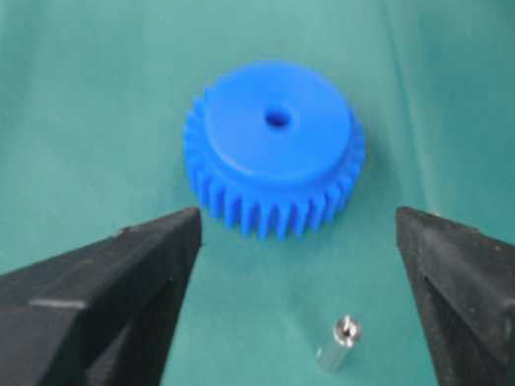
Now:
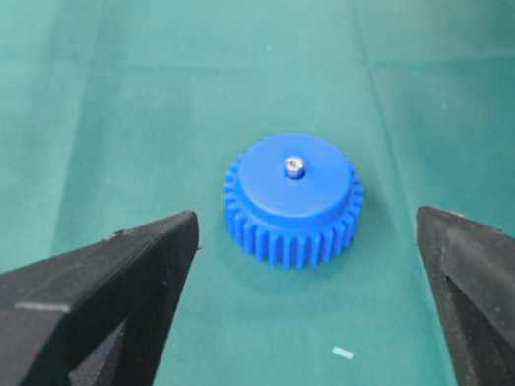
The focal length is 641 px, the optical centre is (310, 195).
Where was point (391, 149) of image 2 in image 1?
[401, 85]
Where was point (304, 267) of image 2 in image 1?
[287, 237]
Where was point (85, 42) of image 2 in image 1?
out of view
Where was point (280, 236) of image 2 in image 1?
[256, 204]
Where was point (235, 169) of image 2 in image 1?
[200, 110]
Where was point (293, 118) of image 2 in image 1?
[280, 38]
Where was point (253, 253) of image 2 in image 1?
[221, 218]
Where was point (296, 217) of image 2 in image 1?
[278, 180]
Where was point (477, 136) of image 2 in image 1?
[508, 73]
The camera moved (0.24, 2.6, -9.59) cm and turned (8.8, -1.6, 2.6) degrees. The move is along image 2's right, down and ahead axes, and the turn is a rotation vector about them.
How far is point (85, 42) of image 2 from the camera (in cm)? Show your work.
In image 1: out of view, so can't triangulate
Depth: about 54.0 cm
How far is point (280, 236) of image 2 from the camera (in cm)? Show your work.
In image 1: (256, 204)
Lens distortion: small
Corrected for the turn = (256, 204) rotated by (-8.8, 1.6, -2.6) degrees = (276, 305)
Shift in y = 305 - 236 = 69 px
Pixels from centre = 305 - 195 = 110 px
Depth = (focal length * move down - pixels from centre * move ahead) / shift = (641 * 2.6 - 110 * (-9.59)) / 69 = (1666.6 - (-1054.9)) / 69 = 2721.5 / 69 = 39.4 cm
